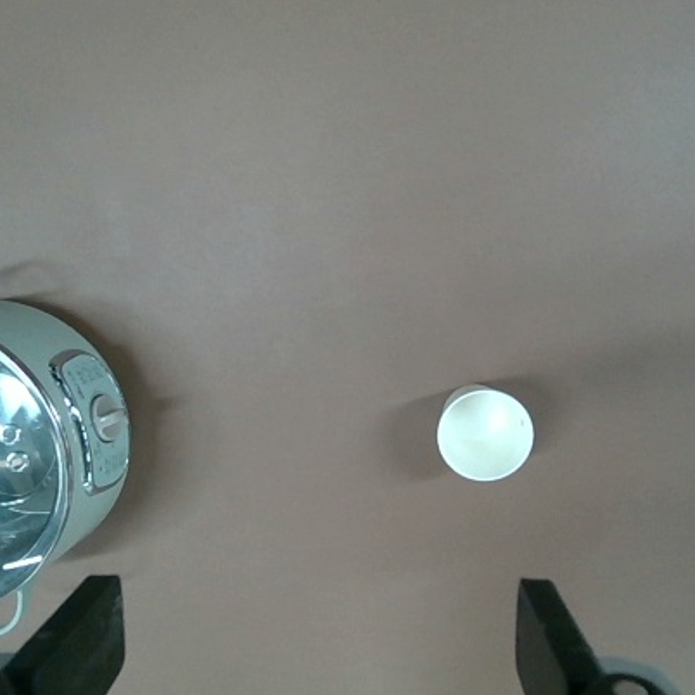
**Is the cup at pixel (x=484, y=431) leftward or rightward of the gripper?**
For the cup at pixel (x=484, y=431), it's right.

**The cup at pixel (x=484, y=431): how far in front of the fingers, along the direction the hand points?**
Close to 15.4 inches.

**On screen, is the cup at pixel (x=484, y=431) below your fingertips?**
No.

